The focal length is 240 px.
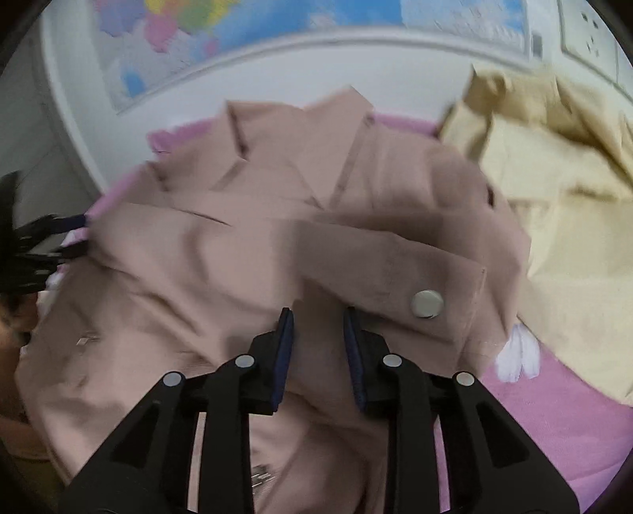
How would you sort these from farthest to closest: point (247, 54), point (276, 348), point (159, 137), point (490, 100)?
point (159, 137) → point (247, 54) → point (490, 100) → point (276, 348)

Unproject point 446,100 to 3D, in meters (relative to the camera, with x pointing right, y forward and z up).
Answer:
(0.143, 0.200, 0.168)

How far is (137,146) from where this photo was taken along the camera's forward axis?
0.554 metres

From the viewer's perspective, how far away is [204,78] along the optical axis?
0.998ft

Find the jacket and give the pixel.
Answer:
[237, 245]

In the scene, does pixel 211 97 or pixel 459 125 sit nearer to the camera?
pixel 459 125

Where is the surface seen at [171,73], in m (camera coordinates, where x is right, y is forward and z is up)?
(-0.275, 0.312, 0.347)

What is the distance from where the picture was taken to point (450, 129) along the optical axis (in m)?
0.179

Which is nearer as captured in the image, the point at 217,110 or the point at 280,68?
the point at 280,68

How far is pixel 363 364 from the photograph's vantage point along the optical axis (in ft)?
0.261

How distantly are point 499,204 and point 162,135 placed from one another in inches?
25.85

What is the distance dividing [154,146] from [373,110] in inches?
22.44

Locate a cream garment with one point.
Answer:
[554,190]

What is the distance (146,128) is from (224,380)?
69.3 cm

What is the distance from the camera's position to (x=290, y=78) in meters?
0.262

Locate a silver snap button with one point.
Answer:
(427, 303)

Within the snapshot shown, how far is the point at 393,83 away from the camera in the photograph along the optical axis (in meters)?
0.215

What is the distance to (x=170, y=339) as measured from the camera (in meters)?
0.157

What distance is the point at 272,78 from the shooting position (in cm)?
27.1

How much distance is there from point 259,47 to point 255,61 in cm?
2.4
